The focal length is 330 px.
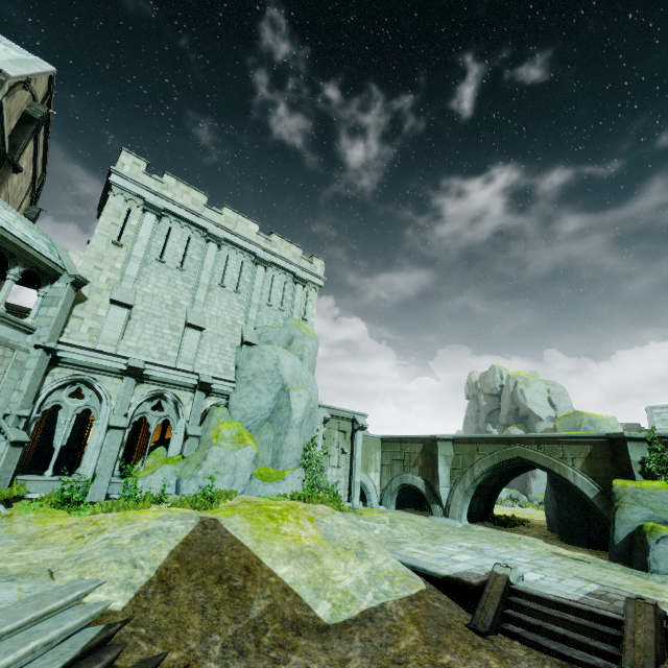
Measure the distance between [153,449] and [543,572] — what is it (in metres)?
17.0

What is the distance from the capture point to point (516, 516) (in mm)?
25328

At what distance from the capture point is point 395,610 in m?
8.31

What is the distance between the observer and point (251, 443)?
16.2 m

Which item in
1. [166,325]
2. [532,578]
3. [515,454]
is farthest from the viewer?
[515,454]

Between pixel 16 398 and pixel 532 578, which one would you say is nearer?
pixel 532 578

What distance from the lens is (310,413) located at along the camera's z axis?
1862cm

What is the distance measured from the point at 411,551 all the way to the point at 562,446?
993cm

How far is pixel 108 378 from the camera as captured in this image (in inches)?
574

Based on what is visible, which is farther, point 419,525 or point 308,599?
point 419,525

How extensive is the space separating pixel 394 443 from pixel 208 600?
18.4m

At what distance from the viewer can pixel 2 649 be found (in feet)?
15.4

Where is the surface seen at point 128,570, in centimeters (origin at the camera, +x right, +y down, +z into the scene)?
(-456, 526, 743)

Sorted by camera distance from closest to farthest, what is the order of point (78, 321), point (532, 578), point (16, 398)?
point (532, 578) < point (16, 398) < point (78, 321)

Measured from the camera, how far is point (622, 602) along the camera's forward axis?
848cm

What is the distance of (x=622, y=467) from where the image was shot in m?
14.6

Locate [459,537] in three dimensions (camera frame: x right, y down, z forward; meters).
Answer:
(5.90, 9.53, 15.68)

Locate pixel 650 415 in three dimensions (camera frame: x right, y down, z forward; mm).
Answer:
(38175, 9874, 40250)

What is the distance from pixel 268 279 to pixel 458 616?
18.8m

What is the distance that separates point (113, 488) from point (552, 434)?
2051cm

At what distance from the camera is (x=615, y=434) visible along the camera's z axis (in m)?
14.9

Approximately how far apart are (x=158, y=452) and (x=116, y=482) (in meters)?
2.66

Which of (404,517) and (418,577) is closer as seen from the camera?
(418,577)
